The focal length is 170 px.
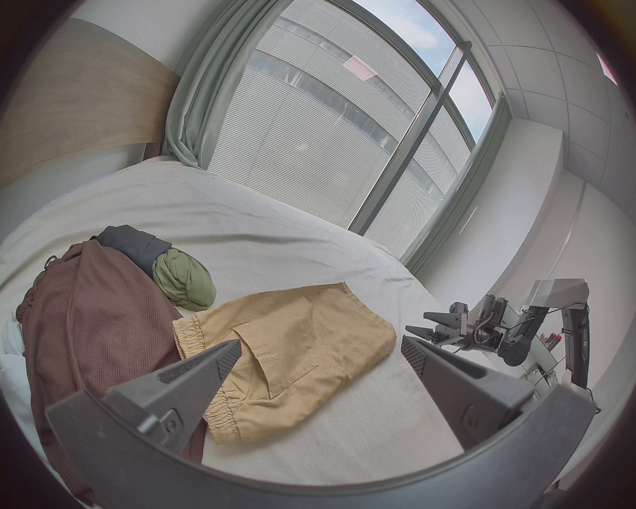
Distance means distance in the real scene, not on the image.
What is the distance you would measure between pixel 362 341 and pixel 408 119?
171.8 cm

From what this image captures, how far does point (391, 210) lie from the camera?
148.8 cm

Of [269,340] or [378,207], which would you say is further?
[378,207]

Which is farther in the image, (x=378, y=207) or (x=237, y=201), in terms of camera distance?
(x=378, y=207)

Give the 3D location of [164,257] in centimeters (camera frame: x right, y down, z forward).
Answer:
(-26.7, 0.5, 23.6)

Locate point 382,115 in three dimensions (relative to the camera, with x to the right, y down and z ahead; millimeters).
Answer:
(514, -1111, 1081)

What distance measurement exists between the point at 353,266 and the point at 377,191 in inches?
37.01

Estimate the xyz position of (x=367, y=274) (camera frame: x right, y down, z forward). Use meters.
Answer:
(0.228, 0.090, 0.774)

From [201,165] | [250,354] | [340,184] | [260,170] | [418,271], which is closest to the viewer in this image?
[250,354]

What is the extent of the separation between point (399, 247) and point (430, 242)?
37.4cm

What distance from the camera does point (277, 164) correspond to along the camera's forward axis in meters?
1.097

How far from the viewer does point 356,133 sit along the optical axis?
112.4 centimetres

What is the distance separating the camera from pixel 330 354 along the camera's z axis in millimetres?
289

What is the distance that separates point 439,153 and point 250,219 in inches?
69.05

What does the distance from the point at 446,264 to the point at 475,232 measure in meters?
0.501

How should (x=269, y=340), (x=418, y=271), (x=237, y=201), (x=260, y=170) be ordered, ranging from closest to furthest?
1. (x=269, y=340)
2. (x=237, y=201)
3. (x=260, y=170)
4. (x=418, y=271)

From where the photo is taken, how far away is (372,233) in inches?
61.72

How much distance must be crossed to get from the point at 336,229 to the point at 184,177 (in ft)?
3.222

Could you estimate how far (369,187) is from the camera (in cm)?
141.6

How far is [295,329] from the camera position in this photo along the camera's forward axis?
0.294 m

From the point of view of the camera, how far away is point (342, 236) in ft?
3.743

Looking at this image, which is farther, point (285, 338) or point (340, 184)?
point (340, 184)

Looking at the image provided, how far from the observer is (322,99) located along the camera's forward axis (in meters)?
0.929
